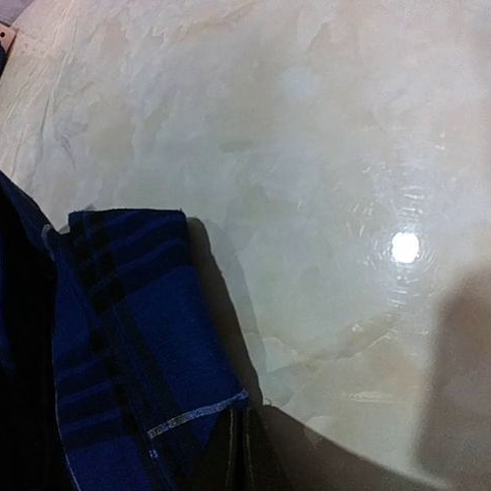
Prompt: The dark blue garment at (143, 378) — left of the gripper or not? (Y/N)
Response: Y

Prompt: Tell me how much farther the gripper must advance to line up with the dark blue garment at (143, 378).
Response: 24 mm

